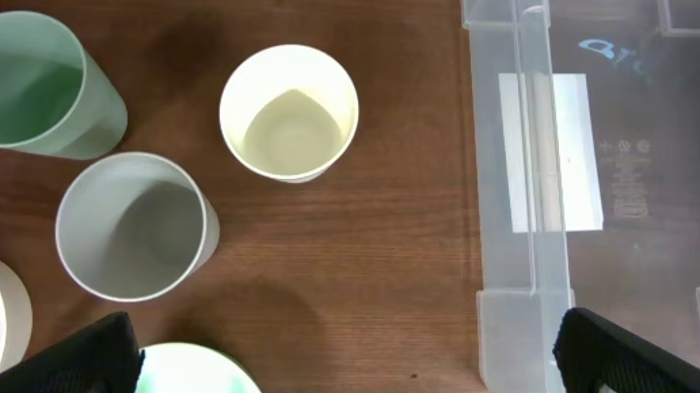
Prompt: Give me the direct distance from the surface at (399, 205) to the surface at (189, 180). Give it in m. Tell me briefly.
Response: Approximately 0.154 meters.

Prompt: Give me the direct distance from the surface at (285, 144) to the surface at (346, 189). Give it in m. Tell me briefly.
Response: Approximately 0.056 meters.

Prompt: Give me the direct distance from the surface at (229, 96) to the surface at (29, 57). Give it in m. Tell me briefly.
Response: Approximately 0.137 meters.

